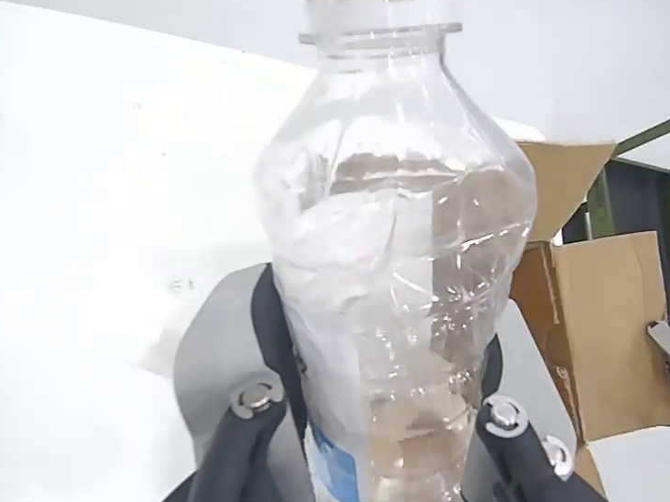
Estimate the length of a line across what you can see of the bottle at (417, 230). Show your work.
Real size ≈ 6.0 cm
Edges: (272, 258), (534, 208)
Apparent size = √((534 − 272)² + (258 − 208)²) = 267 px
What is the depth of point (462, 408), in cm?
11.4
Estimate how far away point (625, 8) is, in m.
2.128
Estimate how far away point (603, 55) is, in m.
1.971
